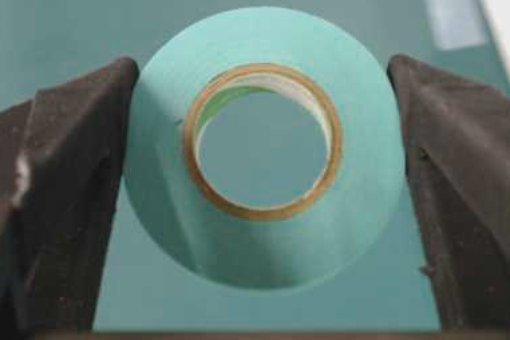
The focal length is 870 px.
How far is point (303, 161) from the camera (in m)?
0.328
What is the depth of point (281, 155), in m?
0.329
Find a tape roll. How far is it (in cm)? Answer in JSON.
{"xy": [241, 52], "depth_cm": 16.3}
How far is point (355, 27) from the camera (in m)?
0.352
